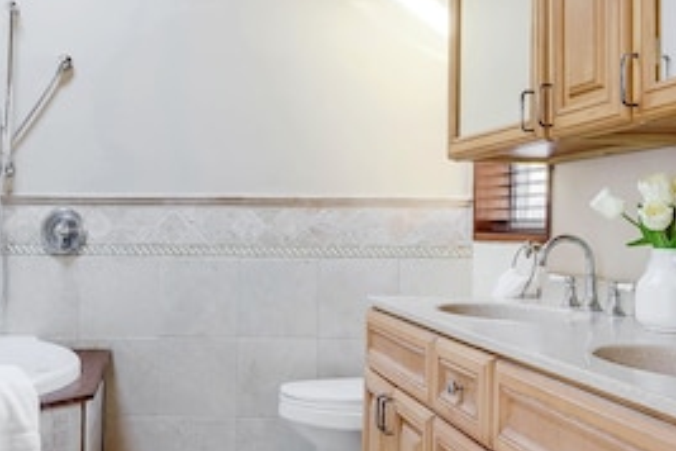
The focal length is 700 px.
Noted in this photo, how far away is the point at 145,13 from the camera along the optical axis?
106 inches

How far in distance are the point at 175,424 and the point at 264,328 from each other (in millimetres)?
519

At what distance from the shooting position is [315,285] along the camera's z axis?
9.32 ft

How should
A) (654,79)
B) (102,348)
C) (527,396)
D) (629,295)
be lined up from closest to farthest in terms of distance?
(527,396) → (654,79) → (629,295) → (102,348)

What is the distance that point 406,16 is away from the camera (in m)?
2.97

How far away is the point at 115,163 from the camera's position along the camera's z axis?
2.65 metres

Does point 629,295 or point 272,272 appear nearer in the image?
point 629,295

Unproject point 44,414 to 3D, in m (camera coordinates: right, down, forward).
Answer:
(-0.84, 0.54, 1.85)

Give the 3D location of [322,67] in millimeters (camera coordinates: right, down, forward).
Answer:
(-85, -631, 2876)

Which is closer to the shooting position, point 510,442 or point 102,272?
point 510,442

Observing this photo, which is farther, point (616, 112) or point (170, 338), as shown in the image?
point (170, 338)

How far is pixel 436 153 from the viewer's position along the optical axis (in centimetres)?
299

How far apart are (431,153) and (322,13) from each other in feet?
2.33

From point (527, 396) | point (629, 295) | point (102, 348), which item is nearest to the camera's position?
point (527, 396)

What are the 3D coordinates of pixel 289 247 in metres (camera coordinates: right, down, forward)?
(-0.21, 0.09, 2.82)

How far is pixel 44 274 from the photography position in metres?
2.57

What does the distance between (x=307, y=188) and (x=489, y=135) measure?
2.77ft

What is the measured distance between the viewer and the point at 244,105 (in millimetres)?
2790

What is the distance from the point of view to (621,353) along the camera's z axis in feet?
5.23

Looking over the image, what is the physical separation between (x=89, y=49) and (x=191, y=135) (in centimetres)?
53

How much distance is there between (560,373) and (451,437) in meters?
0.47

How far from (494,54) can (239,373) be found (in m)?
1.46

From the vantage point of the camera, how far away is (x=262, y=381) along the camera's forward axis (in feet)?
9.07
